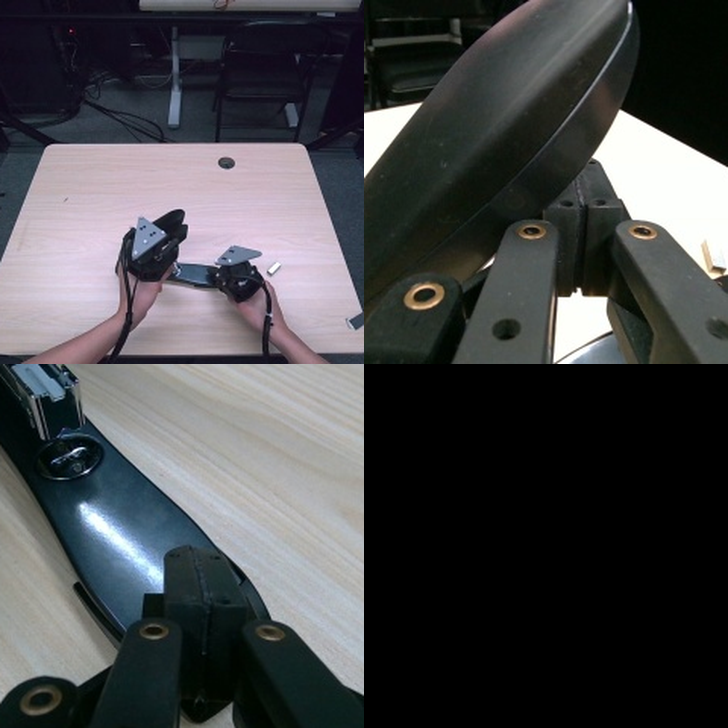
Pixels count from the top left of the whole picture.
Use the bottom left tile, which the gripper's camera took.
depth reading for the round anvil plate at x=69, y=455 (inches) = 6
the round anvil plate at x=69, y=455 width (inches) = 1
the metal staple channel at x=45, y=388 camera range (inches) = 5
